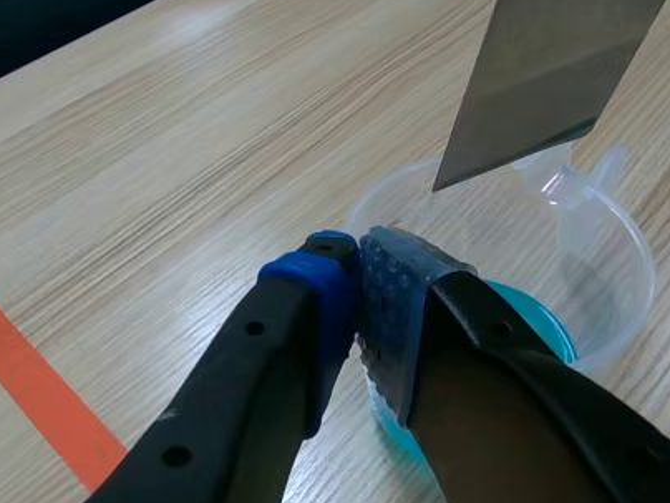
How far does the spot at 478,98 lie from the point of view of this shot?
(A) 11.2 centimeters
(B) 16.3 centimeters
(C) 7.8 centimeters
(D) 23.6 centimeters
(A)
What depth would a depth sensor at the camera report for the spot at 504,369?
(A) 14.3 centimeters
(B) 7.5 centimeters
(B)
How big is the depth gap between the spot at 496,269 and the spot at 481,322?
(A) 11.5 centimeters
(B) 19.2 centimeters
(B)
